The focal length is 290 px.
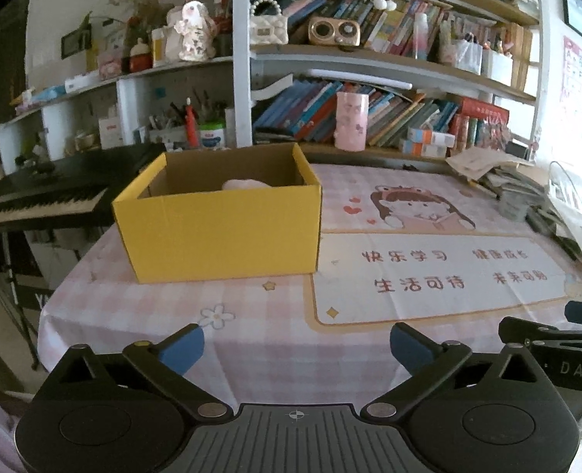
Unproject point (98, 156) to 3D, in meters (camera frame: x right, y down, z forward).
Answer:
(-0.620, -0.267, 0.757)

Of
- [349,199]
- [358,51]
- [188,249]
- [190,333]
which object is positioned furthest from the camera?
[358,51]

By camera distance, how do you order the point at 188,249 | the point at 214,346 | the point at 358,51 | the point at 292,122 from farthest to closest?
the point at 292,122 > the point at 358,51 > the point at 188,249 > the point at 214,346

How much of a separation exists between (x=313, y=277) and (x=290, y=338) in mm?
102

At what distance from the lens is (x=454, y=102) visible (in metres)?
0.787

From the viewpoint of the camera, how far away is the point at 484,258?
397mm

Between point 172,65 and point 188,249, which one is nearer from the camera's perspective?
point 188,249

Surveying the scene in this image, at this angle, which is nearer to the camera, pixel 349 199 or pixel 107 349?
pixel 107 349

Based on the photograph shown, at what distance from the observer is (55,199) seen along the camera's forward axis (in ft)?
1.942

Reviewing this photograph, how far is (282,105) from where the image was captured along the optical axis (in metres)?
0.783

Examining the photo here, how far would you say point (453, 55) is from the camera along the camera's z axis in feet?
1.942

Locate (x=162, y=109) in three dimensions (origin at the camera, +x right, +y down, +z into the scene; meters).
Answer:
(-0.491, -0.489, 0.950)

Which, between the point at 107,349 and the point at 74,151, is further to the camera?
the point at 74,151

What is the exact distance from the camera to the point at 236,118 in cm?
71.8

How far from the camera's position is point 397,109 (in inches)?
30.30

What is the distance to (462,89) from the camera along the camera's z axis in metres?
0.851

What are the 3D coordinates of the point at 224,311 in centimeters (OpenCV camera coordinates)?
(-7.3, 8.2, 30.5)

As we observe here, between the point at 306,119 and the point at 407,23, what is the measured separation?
17.43 inches

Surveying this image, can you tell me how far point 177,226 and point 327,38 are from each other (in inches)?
24.92

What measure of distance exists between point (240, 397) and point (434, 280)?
0.987 feet

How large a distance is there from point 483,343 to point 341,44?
2.403 feet

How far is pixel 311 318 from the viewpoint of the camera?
298mm

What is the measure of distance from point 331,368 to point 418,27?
0.870 metres
